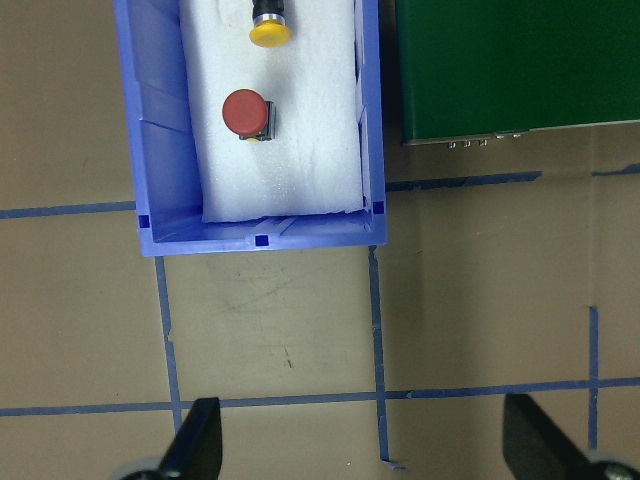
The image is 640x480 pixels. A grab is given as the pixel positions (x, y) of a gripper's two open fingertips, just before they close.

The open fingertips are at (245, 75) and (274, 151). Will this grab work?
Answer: Yes

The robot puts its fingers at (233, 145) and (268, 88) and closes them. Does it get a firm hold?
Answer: Yes

